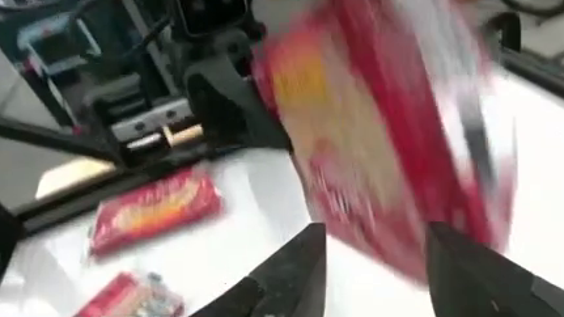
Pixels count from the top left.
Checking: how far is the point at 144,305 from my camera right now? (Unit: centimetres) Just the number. 42.5
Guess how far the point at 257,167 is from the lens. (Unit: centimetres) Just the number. 57.4
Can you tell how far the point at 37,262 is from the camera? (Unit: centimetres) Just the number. 55.7
